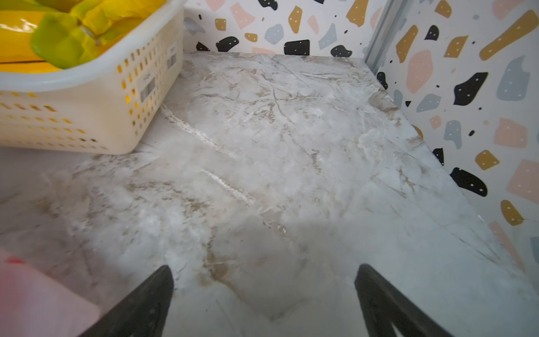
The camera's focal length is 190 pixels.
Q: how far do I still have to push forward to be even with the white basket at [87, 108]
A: ~86 millimeters.
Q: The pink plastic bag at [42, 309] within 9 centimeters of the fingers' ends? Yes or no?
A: No.
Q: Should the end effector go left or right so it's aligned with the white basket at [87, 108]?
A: Left.
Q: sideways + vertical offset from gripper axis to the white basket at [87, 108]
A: Left 140 millimeters, up 61 millimeters.
